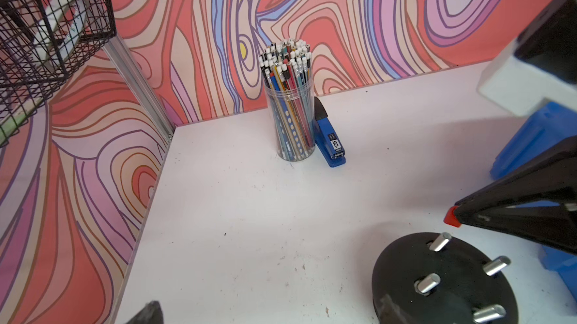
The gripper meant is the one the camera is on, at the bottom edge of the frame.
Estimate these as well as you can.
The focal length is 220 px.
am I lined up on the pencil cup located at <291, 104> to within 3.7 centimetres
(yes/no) No
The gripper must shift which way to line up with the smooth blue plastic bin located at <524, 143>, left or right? right
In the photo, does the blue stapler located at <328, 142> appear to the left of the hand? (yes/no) No
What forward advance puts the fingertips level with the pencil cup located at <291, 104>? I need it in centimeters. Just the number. 32.3
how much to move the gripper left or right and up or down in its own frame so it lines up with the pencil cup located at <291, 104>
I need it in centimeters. 3.9 right, then 4.2 up
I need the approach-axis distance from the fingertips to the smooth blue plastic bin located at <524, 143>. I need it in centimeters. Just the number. 22.8
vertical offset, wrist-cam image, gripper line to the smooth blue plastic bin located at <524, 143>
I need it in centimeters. 0.7 up
